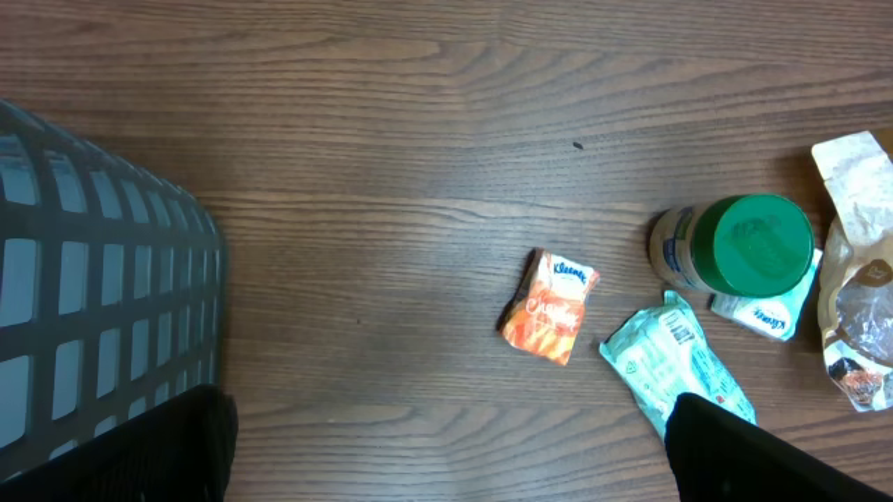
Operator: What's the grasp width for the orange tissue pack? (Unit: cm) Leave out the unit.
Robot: 5
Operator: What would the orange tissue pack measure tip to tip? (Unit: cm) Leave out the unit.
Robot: 7
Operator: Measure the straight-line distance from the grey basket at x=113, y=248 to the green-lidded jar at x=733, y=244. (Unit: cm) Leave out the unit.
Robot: 33
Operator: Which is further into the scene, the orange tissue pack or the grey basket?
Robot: orange tissue pack
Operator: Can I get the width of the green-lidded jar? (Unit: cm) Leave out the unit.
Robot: 6
